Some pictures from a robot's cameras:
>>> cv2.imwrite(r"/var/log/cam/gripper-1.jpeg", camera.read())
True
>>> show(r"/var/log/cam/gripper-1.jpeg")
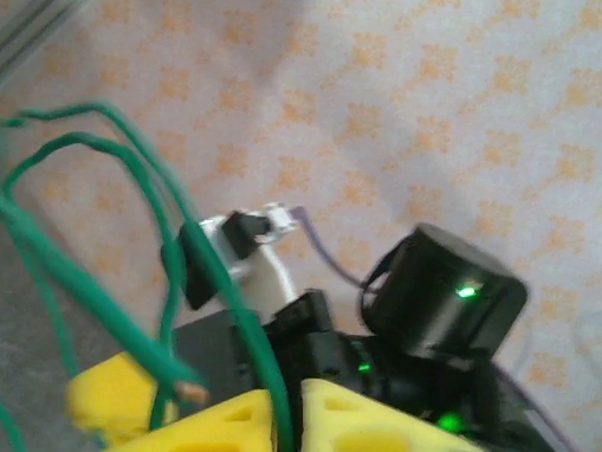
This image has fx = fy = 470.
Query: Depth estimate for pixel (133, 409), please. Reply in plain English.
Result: That's 16.7 centimetres.
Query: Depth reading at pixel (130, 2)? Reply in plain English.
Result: That's 67.7 centimetres.
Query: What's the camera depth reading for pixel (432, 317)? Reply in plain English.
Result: I'd say 23.2 centimetres.
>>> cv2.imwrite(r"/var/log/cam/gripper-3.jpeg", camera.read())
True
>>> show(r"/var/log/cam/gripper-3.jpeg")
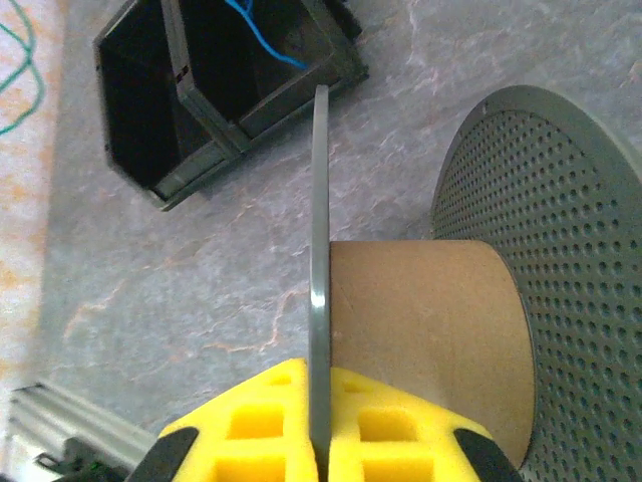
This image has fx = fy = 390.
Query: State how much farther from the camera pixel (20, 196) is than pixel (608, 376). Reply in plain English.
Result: Pixel (20, 196) sits 55.1 centimetres further back.
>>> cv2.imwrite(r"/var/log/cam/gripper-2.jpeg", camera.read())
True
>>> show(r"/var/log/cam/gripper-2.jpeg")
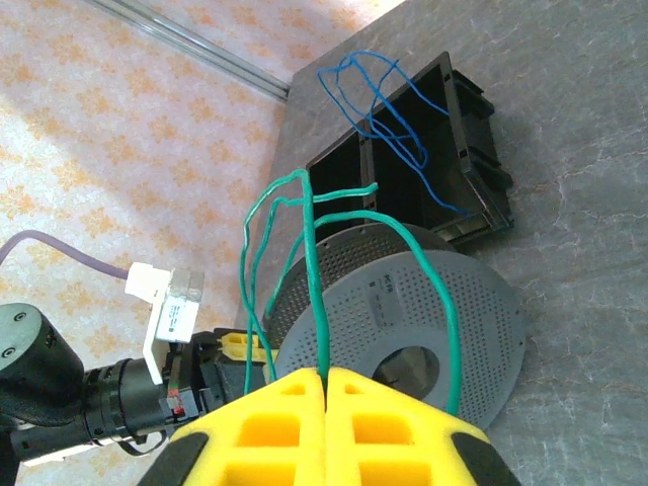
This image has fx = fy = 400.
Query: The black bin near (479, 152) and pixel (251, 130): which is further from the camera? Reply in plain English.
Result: Pixel (251, 130) sits farther back.
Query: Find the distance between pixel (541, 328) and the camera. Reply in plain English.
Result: It's 32.7 centimetres away.
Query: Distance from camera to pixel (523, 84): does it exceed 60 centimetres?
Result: No
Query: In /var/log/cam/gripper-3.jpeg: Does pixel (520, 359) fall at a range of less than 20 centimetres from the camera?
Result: Yes
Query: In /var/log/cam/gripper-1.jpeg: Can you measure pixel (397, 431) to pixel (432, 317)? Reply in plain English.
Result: About 17.0 centimetres, straight-line.
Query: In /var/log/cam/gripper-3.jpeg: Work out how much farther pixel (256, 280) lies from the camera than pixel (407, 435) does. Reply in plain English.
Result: Looks like 27.5 centimetres.
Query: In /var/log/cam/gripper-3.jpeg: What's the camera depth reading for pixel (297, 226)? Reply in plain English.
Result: I'd estimate 32.4 centimetres.
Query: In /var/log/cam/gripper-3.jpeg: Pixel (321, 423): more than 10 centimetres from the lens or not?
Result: No
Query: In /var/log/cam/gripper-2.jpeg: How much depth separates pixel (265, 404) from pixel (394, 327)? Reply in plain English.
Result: Approximately 16.8 centimetres.
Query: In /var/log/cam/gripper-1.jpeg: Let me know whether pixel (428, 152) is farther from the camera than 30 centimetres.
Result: Yes
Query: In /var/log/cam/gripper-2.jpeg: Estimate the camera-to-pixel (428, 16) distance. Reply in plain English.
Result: It's roughly 54.8 centimetres from the lens.
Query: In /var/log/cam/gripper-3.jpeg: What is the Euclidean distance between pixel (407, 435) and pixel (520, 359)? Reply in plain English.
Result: Roughly 7.5 centimetres.
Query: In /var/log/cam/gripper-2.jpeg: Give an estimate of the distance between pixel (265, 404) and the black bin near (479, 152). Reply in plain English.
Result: Approximately 32.4 centimetres.
